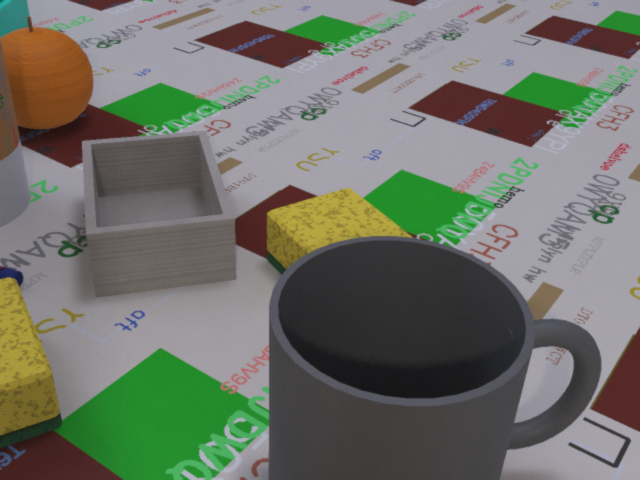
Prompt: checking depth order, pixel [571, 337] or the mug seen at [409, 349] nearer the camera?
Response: Pixel [571, 337] sits closer.

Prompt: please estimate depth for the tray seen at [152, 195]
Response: I'd estimate 48.9 cm.

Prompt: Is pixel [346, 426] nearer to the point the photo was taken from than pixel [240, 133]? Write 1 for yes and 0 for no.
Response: 1

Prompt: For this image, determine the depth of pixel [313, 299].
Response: 30.1 cm.

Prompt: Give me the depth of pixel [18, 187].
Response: 46.4 cm, roughly.

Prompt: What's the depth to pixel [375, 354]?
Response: That's 33.3 cm.

